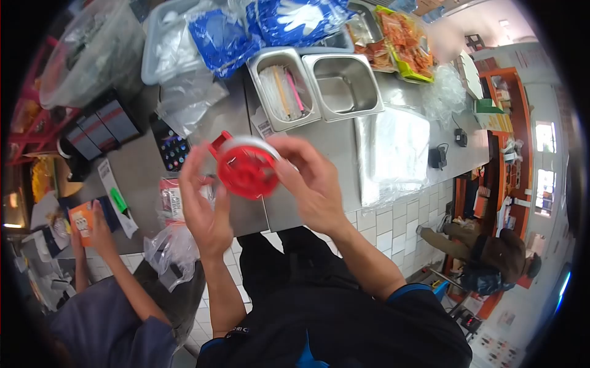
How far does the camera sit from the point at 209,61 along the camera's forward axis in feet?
0.889

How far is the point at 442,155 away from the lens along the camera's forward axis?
526 millimetres

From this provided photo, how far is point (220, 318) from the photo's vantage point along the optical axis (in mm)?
293

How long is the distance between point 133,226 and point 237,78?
50.2 centimetres

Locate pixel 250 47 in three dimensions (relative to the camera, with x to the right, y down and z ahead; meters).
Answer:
(-0.083, -0.289, 0.295)

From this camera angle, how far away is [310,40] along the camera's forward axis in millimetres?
322

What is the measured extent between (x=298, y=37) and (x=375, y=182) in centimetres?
42.3

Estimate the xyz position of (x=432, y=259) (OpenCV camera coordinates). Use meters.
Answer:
(1.663, 0.817, 1.665)

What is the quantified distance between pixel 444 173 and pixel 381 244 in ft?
3.537

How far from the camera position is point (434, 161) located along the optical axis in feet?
1.802

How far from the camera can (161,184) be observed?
0.325 m

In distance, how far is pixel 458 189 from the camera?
148.5 cm

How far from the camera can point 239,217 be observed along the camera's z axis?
59.4cm

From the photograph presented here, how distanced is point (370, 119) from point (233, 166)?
1.386 feet

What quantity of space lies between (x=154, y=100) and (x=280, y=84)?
312mm

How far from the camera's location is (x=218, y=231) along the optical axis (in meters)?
0.231

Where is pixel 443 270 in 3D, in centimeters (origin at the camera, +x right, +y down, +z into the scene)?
(210.2, 111.1, 180.1)
